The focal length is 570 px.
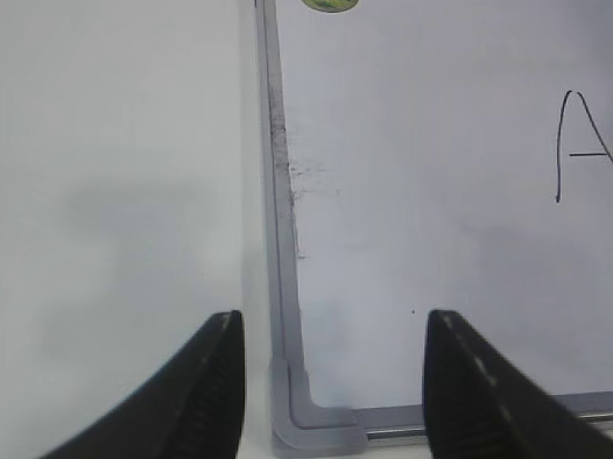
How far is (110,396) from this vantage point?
306 mm

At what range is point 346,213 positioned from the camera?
376mm

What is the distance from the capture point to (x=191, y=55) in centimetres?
46.1

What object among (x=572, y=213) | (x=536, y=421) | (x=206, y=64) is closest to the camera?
(x=536, y=421)

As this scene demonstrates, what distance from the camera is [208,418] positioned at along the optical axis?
0.092m

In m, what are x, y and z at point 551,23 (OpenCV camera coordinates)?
(0.219, -0.184, 0.502)

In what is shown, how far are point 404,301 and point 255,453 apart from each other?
0.388ft

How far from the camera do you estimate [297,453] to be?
11.51 inches

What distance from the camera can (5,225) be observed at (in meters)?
0.362

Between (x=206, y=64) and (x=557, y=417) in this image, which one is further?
(x=206, y=64)

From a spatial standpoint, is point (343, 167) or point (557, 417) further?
point (343, 167)

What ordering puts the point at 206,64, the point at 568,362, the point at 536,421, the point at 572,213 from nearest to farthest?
the point at 536,421
the point at 568,362
the point at 572,213
the point at 206,64

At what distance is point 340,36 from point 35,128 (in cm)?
24.9

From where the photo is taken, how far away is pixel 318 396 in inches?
12.12

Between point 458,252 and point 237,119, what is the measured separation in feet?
0.611

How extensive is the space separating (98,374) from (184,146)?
166 millimetres

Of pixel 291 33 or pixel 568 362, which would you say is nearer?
pixel 568 362

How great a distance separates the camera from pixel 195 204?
1.238 feet

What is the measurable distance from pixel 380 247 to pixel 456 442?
0.874ft

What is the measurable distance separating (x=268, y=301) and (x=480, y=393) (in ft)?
0.849

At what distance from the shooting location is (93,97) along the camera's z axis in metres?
0.429

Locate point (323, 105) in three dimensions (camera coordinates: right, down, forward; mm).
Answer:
(13, -95, 433)

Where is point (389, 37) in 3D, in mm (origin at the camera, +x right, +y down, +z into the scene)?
(71, -164, 482)
